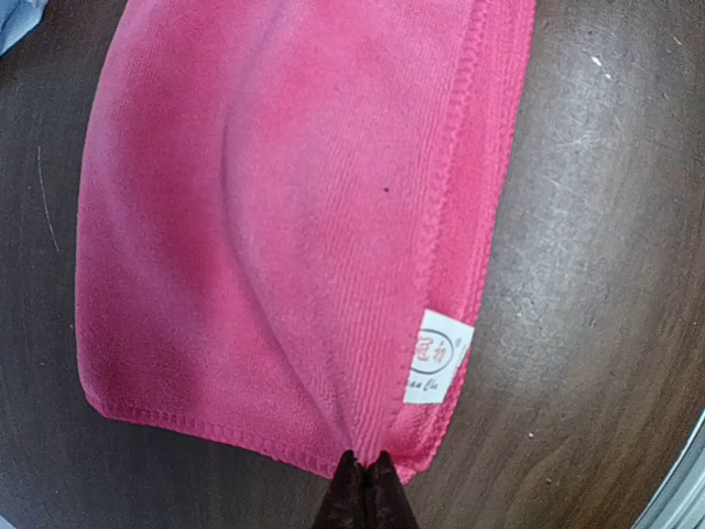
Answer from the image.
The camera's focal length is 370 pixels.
> how much do we translate the arm in the plane at right angles to the fingers to target the white tag at (437, 355)
Adjust 1.9 cm to the right and 2.7 cm up.
> How far past the fingertips, in the pointing direction, is the white tag at (437, 355)?
1.7 cm or so.
